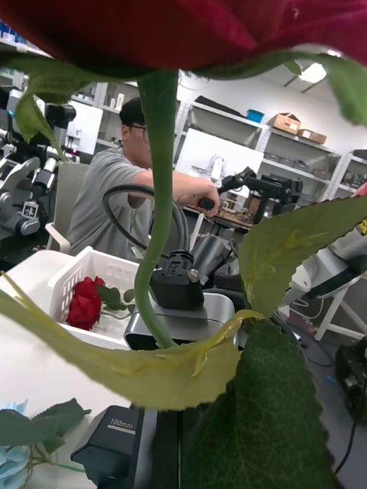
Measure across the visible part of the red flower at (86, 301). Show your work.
Actual span ≈ 6.3 cm
Endpoints: (73, 299), (101, 305)
Span in the image = √((101 - 73)² + (305 - 299)²) = 29 px
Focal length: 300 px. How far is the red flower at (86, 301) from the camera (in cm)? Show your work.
Depth = focal length · actual span / span in the image = 300 · 6.3 / 29 = 65.2 cm
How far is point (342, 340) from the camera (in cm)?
279.4
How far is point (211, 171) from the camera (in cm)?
262.5
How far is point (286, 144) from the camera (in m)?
5.49
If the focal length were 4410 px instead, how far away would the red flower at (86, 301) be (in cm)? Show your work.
Depth = focal length · actual span / span in the image = 4410 · 6.3 / 29 = 958.0 cm
